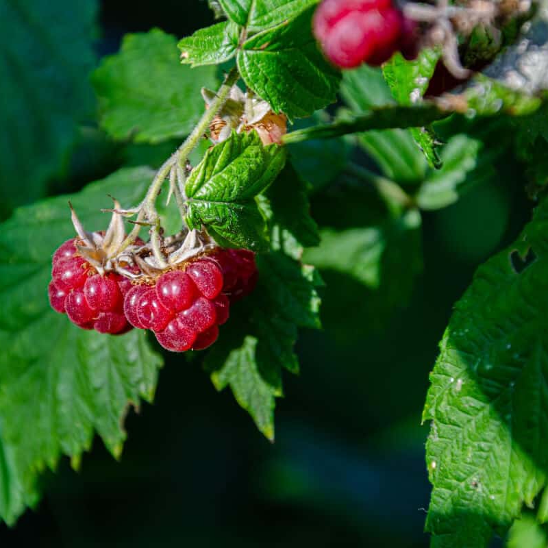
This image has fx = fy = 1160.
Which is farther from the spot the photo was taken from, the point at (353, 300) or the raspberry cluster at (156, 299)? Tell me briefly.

The point at (353, 300), by depth.

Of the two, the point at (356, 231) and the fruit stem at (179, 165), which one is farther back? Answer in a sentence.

The point at (356, 231) lies farther out.

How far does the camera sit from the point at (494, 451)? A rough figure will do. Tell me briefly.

About 165mm.

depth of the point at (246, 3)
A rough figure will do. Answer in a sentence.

I'd say 160mm.

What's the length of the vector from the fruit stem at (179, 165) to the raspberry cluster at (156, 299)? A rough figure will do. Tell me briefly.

Approximately 19mm.

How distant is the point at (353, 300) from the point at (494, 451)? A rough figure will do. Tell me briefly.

About 80mm.

